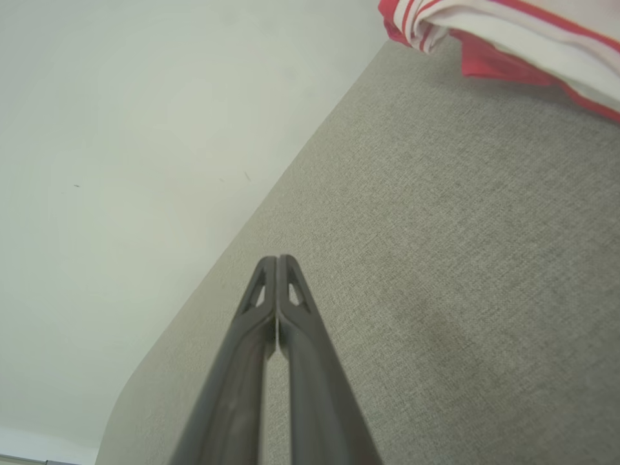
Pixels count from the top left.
How far into the scene is the point at (x=531, y=97), counting from the camera?
19.8 centimeters
How far into the scene is the point at (x=555, y=414), counting from the camera?
11.4 centimeters
How far into the scene is the point at (x=613, y=365), counting from the camera?
11.0 centimeters
How far into the scene is the point at (x=590, y=365), counting from the camera?
11.5 centimeters
